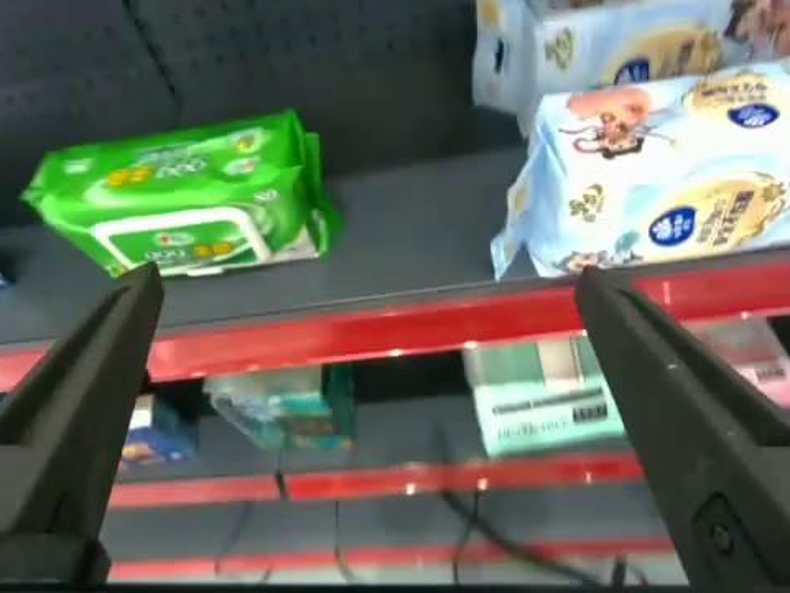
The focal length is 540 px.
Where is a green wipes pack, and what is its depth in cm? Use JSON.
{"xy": [198, 200], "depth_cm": 34.8}
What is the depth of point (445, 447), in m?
0.705
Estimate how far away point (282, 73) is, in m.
0.550
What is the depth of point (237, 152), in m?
0.353
